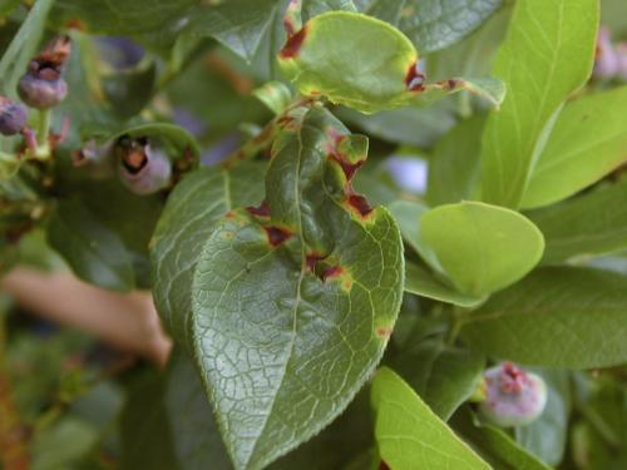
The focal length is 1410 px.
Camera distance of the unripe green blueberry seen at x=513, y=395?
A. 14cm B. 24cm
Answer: B.
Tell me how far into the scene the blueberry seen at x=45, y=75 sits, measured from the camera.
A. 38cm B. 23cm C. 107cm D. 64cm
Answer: B.
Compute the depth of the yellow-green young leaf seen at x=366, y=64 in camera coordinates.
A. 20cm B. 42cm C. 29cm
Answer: A.
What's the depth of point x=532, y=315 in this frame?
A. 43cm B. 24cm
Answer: B.
